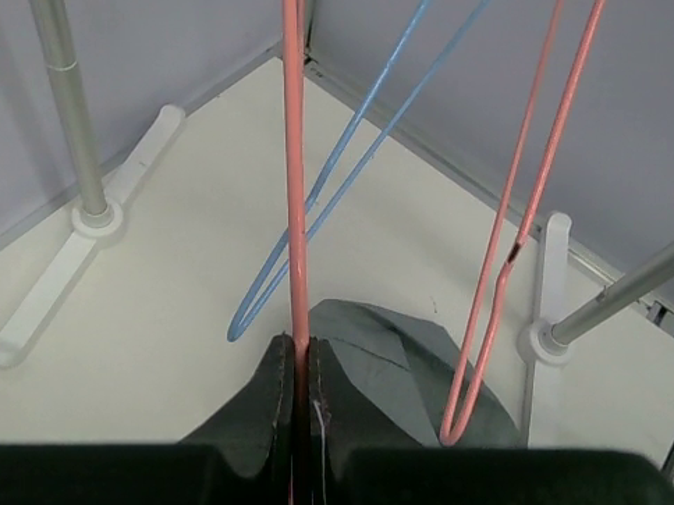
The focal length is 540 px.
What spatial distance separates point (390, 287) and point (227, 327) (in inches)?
7.71

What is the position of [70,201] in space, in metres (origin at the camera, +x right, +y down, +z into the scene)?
(-0.315, -0.061, 0.629)

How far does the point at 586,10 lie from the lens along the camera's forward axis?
0.587 meters

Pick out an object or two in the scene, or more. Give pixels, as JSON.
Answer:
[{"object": "pink hanger", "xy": [293, 149]}]

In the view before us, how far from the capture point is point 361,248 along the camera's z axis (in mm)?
664

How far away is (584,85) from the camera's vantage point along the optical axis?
637 mm

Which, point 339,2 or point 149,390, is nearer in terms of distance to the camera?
point 149,390

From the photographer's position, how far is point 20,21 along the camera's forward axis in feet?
1.522

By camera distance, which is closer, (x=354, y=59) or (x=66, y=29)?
(x=66, y=29)

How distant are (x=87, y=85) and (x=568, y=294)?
61.1cm

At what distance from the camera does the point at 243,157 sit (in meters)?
0.703

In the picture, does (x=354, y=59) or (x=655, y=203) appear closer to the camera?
(x=655, y=203)

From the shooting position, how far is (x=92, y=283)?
1.908 feet

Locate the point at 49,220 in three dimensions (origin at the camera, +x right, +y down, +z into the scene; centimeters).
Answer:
(-33.2, -3.7, 61.1)

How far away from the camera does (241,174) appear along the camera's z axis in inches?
27.11

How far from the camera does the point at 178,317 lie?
57.8 cm

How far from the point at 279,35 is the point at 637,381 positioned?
67.4cm

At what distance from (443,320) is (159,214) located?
1.170ft
